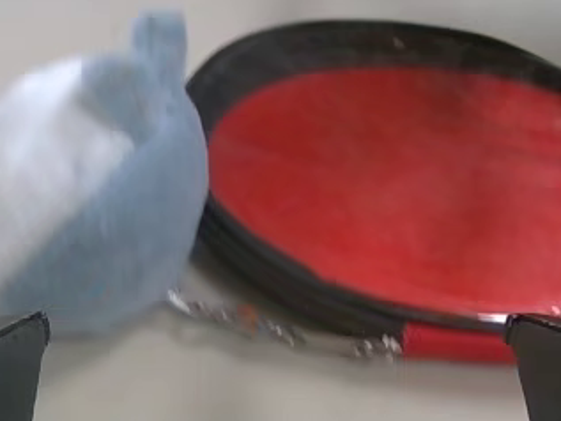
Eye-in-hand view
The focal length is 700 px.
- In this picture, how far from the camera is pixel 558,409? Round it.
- Approximately 9 cm
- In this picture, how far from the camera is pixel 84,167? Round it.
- Approximately 16 cm
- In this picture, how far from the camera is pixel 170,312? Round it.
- Approximately 21 cm
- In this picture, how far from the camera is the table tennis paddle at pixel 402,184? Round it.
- Approximately 25 cm
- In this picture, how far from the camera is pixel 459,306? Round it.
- Approximately 21 cm
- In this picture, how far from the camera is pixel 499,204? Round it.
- Approximately 24 cm
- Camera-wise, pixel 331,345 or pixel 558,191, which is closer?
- Pixel 331,345
